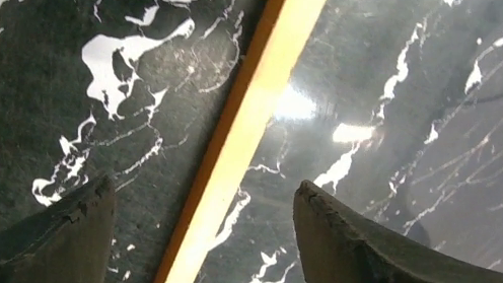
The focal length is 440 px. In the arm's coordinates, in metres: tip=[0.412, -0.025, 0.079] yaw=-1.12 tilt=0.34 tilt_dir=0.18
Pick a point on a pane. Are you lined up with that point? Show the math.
Pane: at (460, 113)
Going straight down, the gripper lands at: (192, 104)
Gap right in the image ≈ 0.134 m
Gap up in the image ≈ -0.010 m
Image right, in the arm's axes = (cos(yaw), sin(yaw)) = (cos(-1.12), sin(-1.12)) = (0.436, -0.900)
Image up, in the arm's axes = (-sin(yaw), cos(yaw)) = (0.900, 0.436)
Move = gap right × image right + gap up × image up = 0.134 × (0.436, -0.900) + (-0.010) × (0.900, 0.436) = (0.049, -0.125) m
Target = tip + move = (0.412, -0.025) + (0.049, -0.125) = (0.461, -0.150) m
Length of the move = √(0.049² + (-0.125)²) = 0.134 m
Lined up (within 0.02 m)? 0.134 ≥ 0.02, so no
